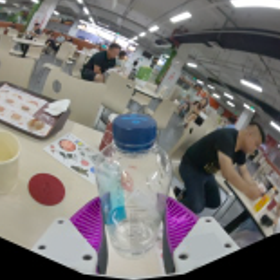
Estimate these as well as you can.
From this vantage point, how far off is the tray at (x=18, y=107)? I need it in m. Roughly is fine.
0.5 m

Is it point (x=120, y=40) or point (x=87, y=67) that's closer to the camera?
point (x=87, y=67)

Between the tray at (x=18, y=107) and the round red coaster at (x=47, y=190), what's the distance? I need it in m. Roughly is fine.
0.4 m

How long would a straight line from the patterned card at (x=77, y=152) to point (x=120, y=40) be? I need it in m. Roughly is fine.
7.7 m

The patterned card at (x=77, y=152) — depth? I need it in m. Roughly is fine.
0.5 m

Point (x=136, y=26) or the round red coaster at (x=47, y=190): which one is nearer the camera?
the round red coaster at (x=47, y=190)

